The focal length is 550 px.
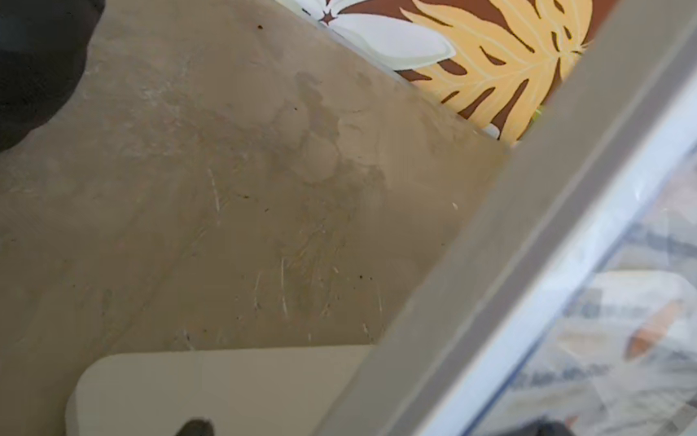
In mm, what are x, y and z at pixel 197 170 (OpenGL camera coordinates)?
(-67, 21, -251)

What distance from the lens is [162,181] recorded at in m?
0.236

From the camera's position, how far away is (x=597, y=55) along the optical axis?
0.066m

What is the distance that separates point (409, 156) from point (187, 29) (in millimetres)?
170

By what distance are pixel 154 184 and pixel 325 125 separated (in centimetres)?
12.6

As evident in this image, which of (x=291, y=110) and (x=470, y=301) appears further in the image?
(x=291, y=110)

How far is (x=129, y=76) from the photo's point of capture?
9.74 inches

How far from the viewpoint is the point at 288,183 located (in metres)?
0.287

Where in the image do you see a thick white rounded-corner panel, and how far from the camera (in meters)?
(560, 184), 0.066 meters

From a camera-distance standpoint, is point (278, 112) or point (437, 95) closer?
point (278, 112)

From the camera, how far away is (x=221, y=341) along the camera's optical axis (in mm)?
223

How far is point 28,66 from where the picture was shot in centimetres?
15.4

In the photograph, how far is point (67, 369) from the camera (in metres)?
0.183

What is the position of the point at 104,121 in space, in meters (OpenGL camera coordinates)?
(-0.100, 0.039, -0.229)

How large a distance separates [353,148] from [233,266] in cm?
12.7

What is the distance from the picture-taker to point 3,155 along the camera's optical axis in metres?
0.197

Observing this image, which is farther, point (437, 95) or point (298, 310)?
point (437, 95)

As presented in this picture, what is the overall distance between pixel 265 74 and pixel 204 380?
0.169 metres
